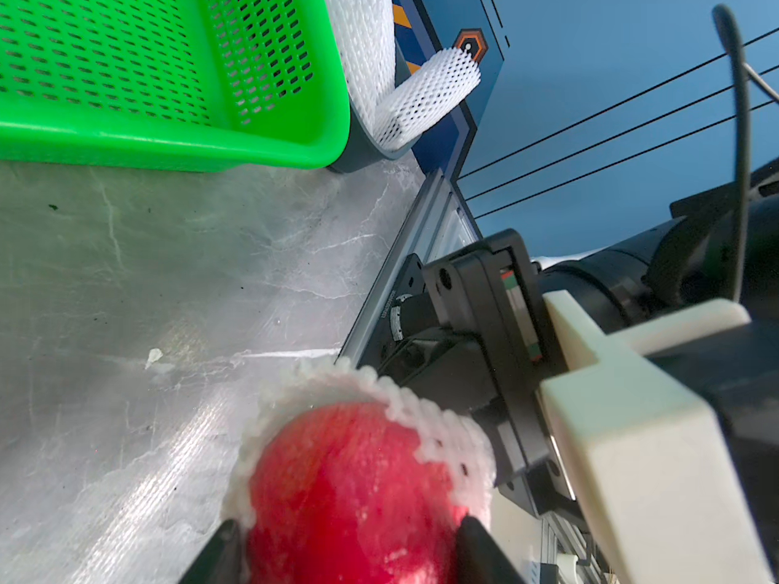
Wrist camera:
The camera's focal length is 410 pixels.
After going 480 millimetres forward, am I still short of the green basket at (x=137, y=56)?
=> no
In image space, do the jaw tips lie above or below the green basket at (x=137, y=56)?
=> below
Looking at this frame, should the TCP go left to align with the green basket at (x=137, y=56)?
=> yes
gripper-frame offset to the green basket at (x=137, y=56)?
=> left by 144 millimetres, up by 103 millimetres, forward by 257 millimetres
